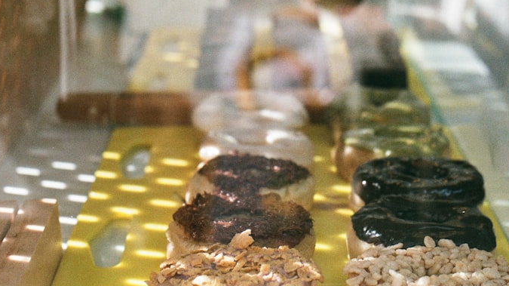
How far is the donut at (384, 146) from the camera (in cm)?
64.0
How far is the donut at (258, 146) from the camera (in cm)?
63.8
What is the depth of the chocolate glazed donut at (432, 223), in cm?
51.6
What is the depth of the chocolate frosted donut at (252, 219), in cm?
51.3
